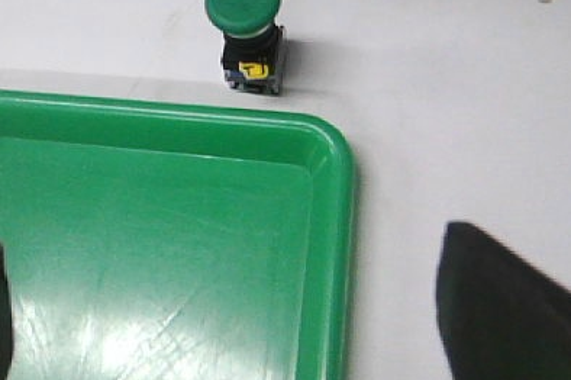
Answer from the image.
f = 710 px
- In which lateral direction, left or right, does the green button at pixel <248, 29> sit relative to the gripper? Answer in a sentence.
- Relative to the end effector, the green button at pixel <248, 29> falls on the right.
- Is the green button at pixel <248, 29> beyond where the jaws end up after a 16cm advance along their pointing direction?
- yes
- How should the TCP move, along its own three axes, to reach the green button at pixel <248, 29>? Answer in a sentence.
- The TCP reaches the green button at pixel <248, 29> after a tool-frame translation of 1.1cm right, 2.3cm down and 23.6cm forward.
